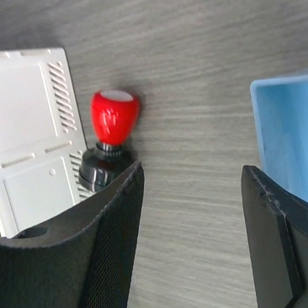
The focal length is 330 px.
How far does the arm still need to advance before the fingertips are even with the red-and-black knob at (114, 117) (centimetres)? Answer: 7.8cm
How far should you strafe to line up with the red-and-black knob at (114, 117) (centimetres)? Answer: Left: 6.0cm
